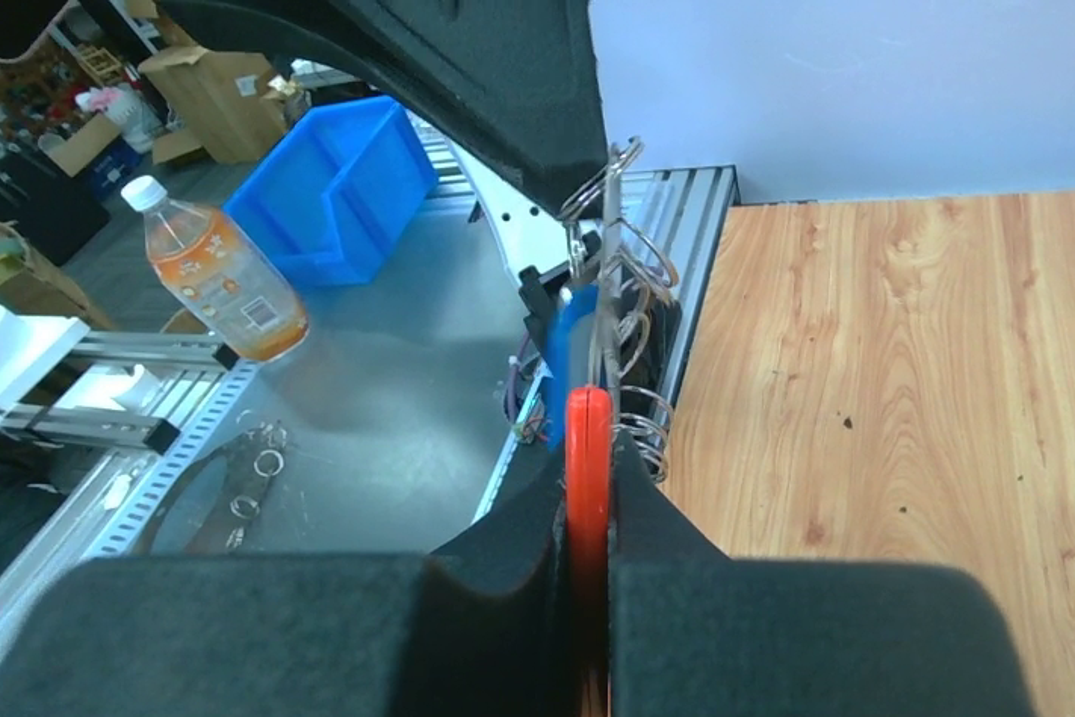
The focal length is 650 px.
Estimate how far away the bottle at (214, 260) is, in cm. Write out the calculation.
Actual span ≈ 8.6 cm
Edges: (177, 298), (242, 233)
Span in the image = √((242 − 177)² + (298 − 233)²) = 92 px
Distance from the camera = focal length × actual span / span in the image = 650 × 8.6 / 92 = 60.8 cm
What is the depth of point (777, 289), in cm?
57.0
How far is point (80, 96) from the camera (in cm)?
355.7
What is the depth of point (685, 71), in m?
0.64
